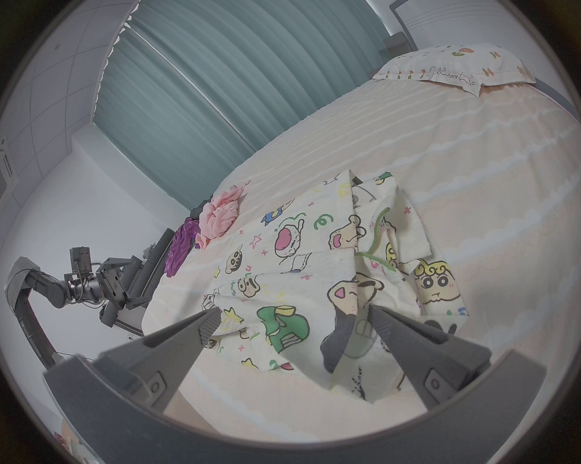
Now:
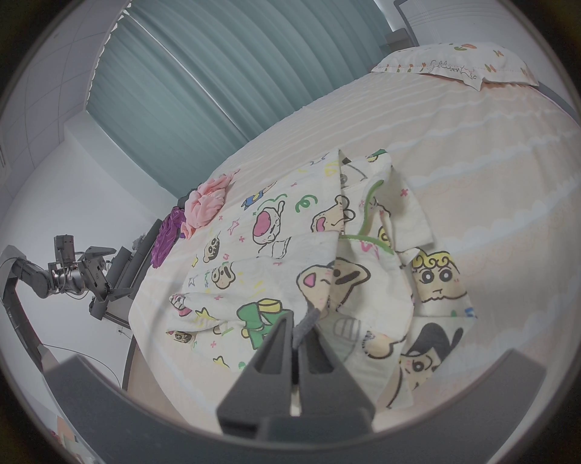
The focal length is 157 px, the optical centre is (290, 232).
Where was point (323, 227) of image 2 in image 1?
[339, 243]
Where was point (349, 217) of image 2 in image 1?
[361, 234]
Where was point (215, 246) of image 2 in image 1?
[238, 259]
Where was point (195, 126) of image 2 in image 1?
[202, 137]
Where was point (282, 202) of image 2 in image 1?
[302, 220]
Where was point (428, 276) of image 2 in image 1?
[428, 282]
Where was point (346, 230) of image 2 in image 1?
[359, 246]
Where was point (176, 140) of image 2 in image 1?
[184, 151]
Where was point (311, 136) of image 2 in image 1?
[319, 149]
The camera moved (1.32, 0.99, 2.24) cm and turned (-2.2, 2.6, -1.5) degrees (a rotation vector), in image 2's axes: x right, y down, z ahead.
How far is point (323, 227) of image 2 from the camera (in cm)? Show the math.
Match in image 1: (339, 243)
Lens distortion: small
Corrected for the turn = (339, 243) rotated by (2.2, -2.6, 1.5) degrees = (331, 238)
Shift in y = 238 - 227 = 11 px
Pixels from centre = 238 - 232 = 6 px
Depth = (focal length * move down - pixels from centre * move ahead) / shift = (157 * 0.99 - 6 * 2.24) / 11 = (155.43 - 13.44) / 11 = 141.99 / 11 = 12.9 cm
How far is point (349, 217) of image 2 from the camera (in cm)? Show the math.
Match in image 1: (361, 234)
Lens distortion: small
Corrected for the turn = (361, 234) rotated by (2.2, -2.6, 1.5) degrees = (353, 230)
Shift in y = 230 - 217 = 13 px
Pixels from centre = 230 - 232 = -2 px
Depth = (focal length * move down - pixels from centre * move ahead) / shift = (157 * 0.99 - (-2) * 2.24) / 13 = (155.43 - (-4.48)) / 13 = 159.91 / 13 = 12.3 cm
